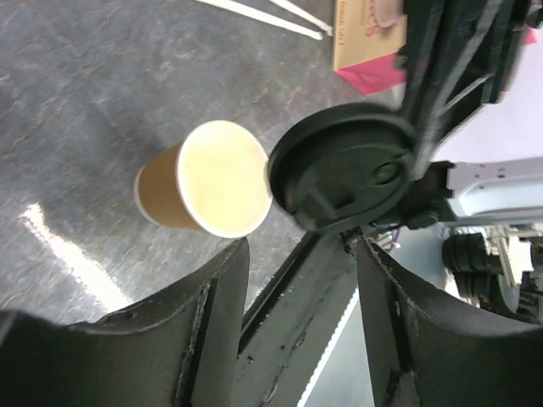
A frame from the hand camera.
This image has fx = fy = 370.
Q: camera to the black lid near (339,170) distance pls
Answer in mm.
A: I'd say 188mm.
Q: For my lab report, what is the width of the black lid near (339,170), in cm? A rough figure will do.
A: Approximately 8cm.
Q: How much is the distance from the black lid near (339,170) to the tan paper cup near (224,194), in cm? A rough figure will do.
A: roughly 17cm
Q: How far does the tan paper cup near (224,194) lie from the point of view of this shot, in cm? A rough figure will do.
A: Depth: 33cm.
